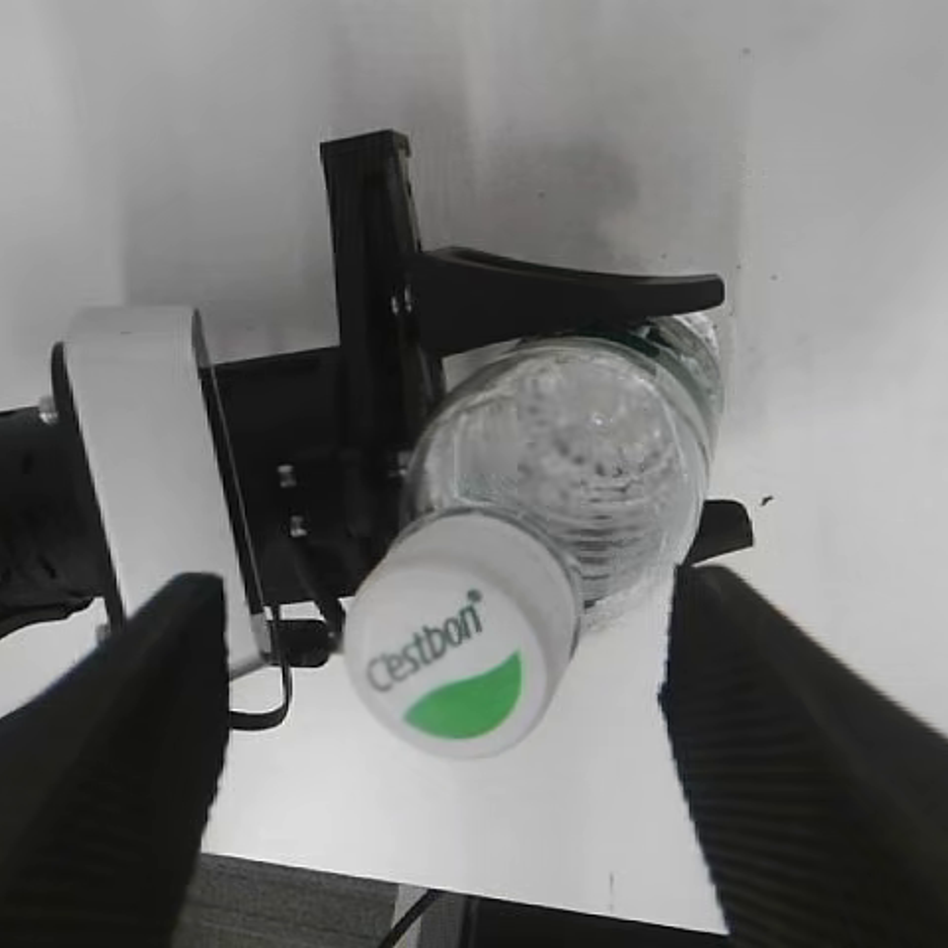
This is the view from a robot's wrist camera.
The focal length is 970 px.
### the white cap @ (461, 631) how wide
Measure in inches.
1.2

